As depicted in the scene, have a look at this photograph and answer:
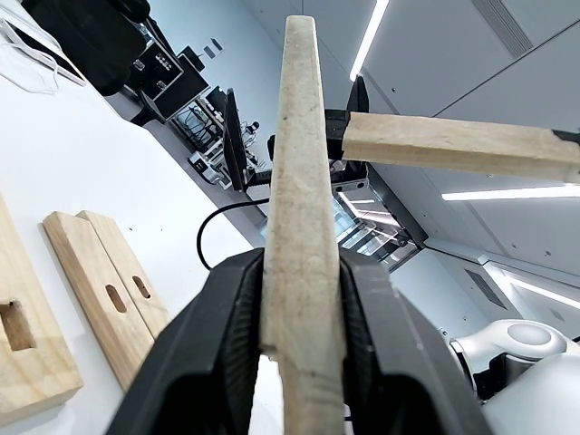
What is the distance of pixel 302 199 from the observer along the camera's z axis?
3.58 inches

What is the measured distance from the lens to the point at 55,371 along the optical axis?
0.17m

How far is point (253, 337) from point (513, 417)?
0.26 m

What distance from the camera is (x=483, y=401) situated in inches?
10.80

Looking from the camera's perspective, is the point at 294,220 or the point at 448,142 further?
the point at 448,142

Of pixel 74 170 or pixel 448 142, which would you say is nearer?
pixel 448 142

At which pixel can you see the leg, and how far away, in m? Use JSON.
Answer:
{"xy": [301, 181], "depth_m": 0.095}

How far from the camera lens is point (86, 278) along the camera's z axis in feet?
0.82

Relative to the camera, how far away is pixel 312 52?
0.15 metres

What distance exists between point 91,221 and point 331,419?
1.116 ft

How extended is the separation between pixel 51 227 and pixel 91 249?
40 mm

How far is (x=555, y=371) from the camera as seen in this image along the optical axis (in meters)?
0.23

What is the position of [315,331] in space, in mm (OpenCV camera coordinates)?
(5, 24, 69)

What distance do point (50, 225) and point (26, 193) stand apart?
53 millimetres

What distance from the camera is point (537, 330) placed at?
0.935 feet

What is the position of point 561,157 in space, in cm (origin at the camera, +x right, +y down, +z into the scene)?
(13.7, -4.1, 14.1)

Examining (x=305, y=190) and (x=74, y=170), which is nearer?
(x=305, y=190)

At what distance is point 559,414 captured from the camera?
203 millimetres
